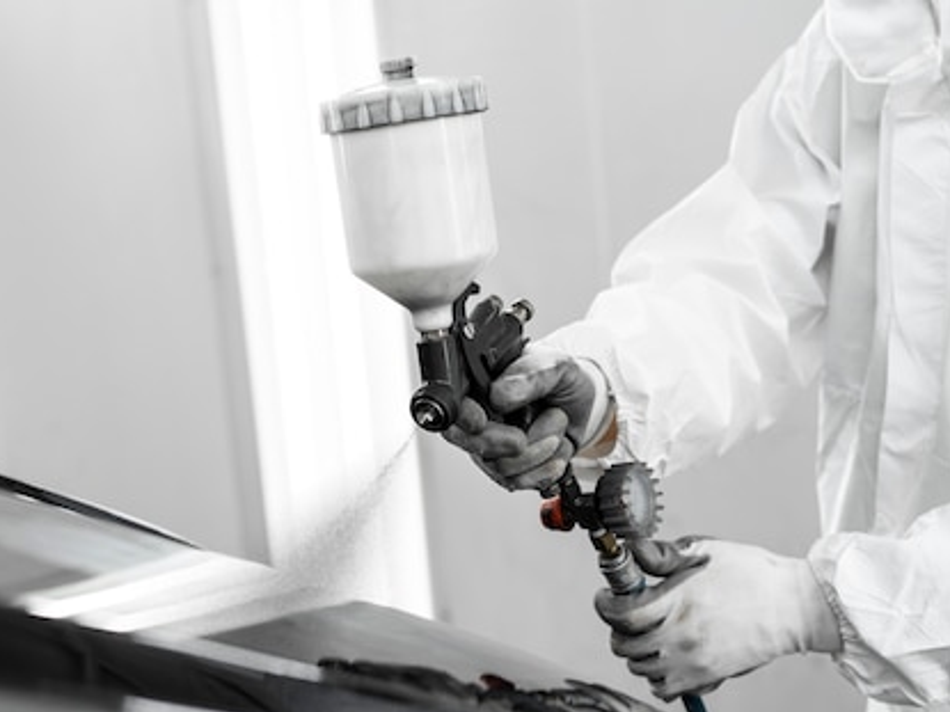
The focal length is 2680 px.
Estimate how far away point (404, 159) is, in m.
1.417
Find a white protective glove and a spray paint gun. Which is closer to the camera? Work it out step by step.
White protective glove: at (715, 614), depth ≈ 168.9 cm
Spray paint gun: at (436, 278), depth ≈ 146.0 cm
Compare the depths: 146.0 < 168.9
Closer: spray paint gun
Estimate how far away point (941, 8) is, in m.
1.754
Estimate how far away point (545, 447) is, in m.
1.645
